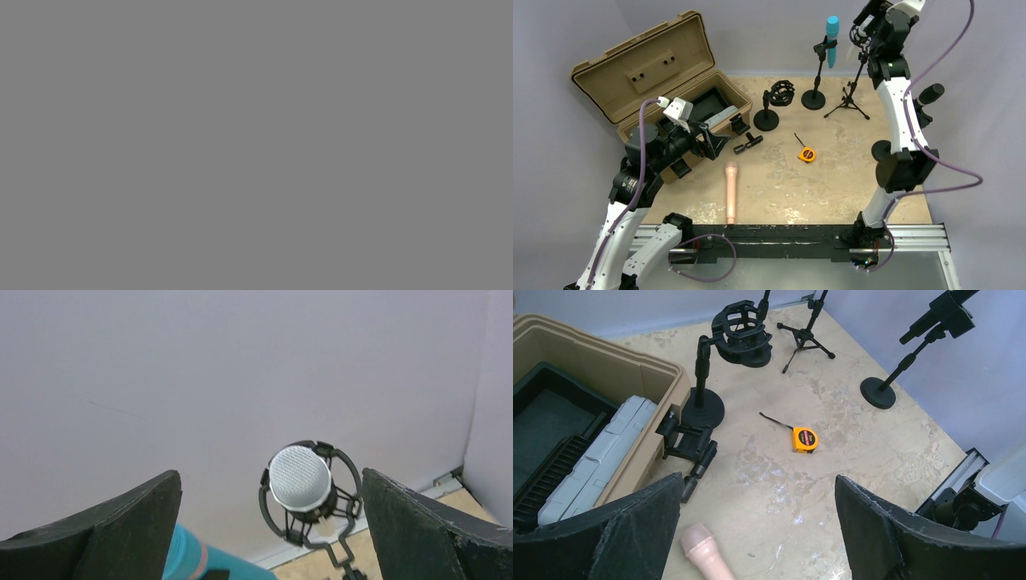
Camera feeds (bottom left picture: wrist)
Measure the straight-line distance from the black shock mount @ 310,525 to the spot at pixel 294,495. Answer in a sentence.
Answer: That's roughly 0.047 m.
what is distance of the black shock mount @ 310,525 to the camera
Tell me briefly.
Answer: About 0.273 m.
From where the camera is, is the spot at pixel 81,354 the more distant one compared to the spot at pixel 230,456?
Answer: No.
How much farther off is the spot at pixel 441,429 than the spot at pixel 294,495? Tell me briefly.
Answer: Looks like 0.251 m.
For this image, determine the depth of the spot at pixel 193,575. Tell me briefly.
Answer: 0.259 m.
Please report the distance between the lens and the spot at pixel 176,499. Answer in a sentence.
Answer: It's about 0.135 m away.
